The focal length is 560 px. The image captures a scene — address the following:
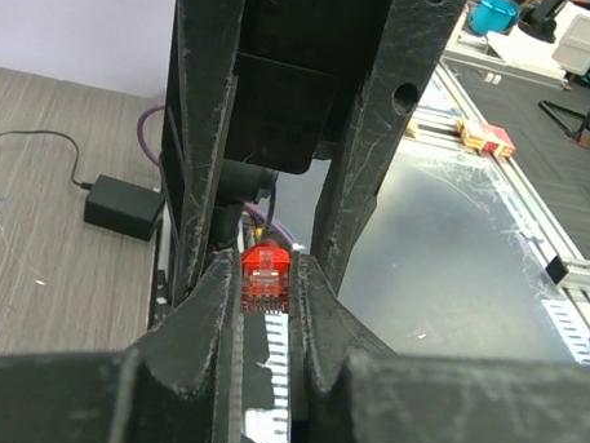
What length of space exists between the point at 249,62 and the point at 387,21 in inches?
1.88

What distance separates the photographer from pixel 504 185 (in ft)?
2.970

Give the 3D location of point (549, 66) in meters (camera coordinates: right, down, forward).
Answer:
(0.609, -0.372, 1.342)

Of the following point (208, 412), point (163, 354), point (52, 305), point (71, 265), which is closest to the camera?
point (208, 412)

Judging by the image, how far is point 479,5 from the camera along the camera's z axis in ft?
4.529

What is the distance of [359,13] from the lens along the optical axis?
0.572ft

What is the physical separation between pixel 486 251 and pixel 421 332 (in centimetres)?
21.1

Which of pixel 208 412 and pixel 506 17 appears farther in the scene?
pixel 506 17

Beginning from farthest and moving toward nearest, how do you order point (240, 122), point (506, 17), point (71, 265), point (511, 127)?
point (511, 127) > point (506, 17) > point (71, 265) > point (240, 122)

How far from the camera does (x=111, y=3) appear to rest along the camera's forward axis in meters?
0.699

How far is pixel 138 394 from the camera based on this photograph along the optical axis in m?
0.038

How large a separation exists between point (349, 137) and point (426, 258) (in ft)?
1.788

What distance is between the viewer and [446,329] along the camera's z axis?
610 millimetres

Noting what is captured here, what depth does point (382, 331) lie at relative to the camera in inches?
22.65

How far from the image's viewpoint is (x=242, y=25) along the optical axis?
17.5 centimetres

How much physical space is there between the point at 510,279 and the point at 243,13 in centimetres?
62.9

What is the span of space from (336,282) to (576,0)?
4.590m

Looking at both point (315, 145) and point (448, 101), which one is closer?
point (315, 145)

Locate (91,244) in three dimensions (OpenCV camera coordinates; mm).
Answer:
(-198, 22, 534)

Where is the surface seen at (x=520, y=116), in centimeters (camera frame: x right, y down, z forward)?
(148.0, -68.9, 368.9)

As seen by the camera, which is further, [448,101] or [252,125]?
[448,101]

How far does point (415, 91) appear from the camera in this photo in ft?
0.565
